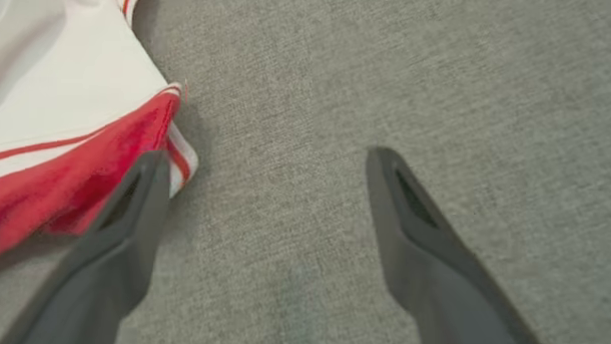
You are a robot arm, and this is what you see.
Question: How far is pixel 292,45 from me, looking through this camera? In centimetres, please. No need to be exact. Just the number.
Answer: 18

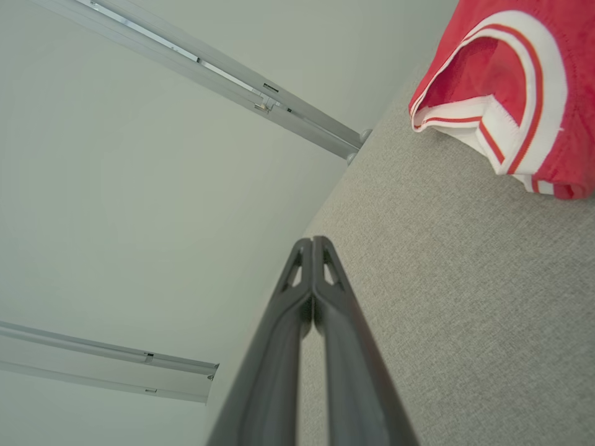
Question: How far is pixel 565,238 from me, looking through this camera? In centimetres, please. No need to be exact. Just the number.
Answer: 16

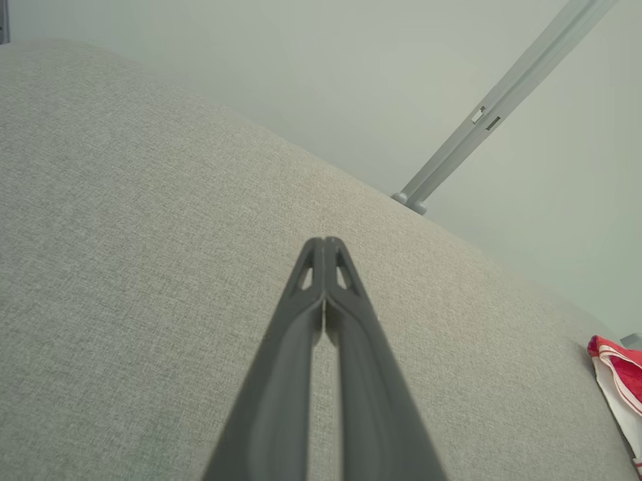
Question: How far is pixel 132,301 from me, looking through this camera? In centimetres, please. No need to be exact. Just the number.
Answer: 20

